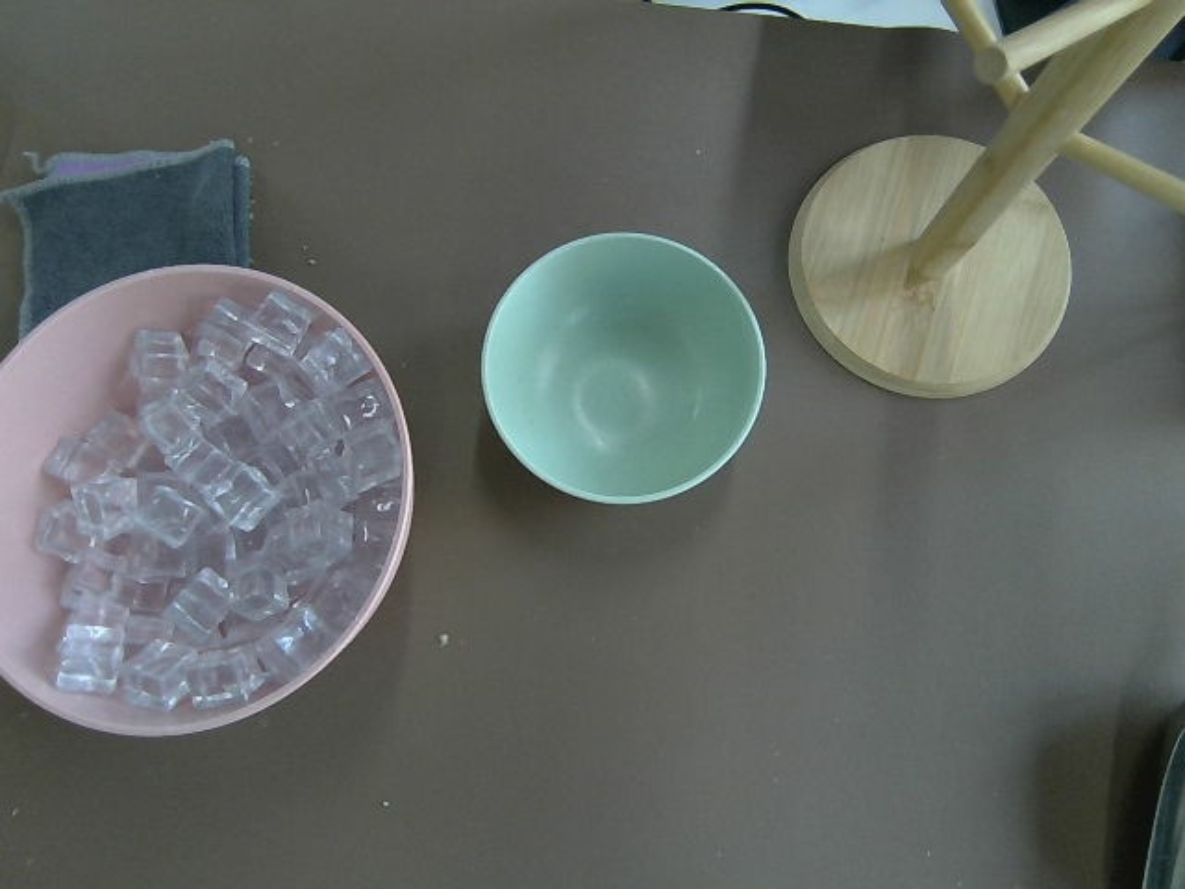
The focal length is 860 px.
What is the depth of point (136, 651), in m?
0.376
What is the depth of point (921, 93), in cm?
49.8
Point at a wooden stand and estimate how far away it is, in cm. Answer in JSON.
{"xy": [928, 241], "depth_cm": 43.5}
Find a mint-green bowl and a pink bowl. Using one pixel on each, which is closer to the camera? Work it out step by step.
Mint-green bowl: pixel (623, 356), depth ≈ 45.2 cm
Pink bowl: pixel (63, 371), depth ≈ 38.8 cm
Compare the depths: 38.8 < 45.2
Closer: pink bowl
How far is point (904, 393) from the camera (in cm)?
45.6
